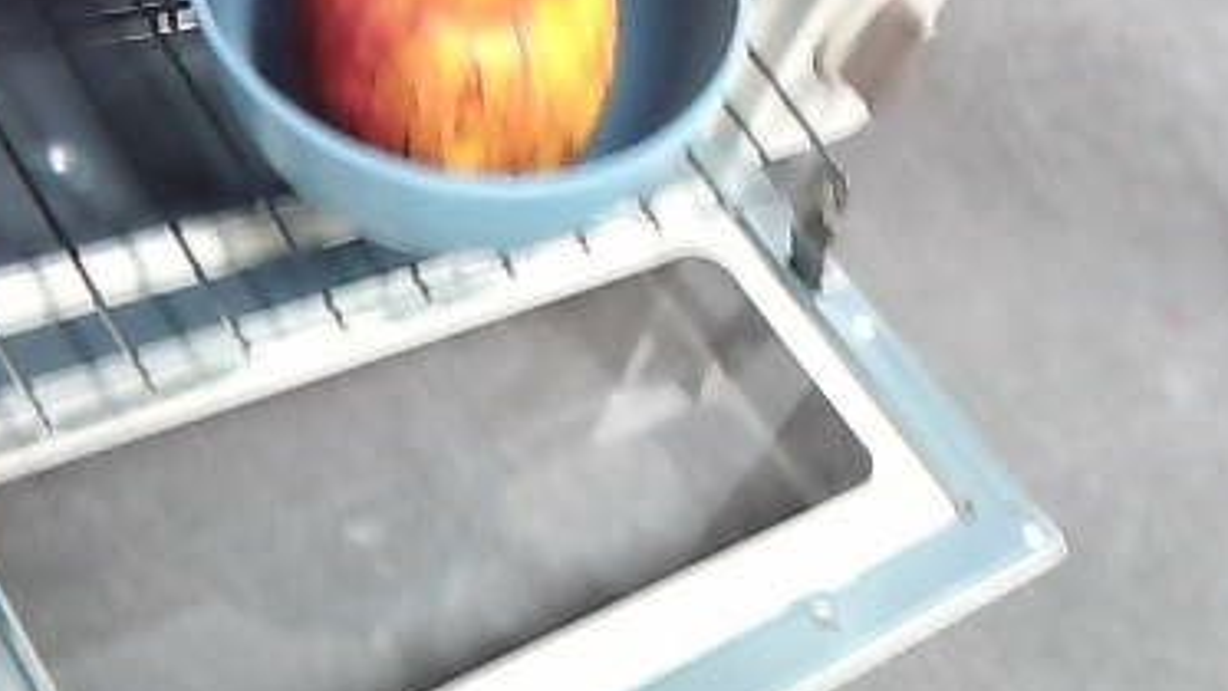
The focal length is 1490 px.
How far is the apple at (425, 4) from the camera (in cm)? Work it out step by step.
Actual size ≈ 7.4 cm
Opposite edges: (294, 4), (617, 4)
Apparent size = 617 − 294 = 323 px
Distance = focal length × actual size / apparent size = 1490 × 7.4 / 323 = 34.1 cm
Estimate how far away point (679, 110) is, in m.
0.35
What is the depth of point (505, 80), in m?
0.33
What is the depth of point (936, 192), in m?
0.55
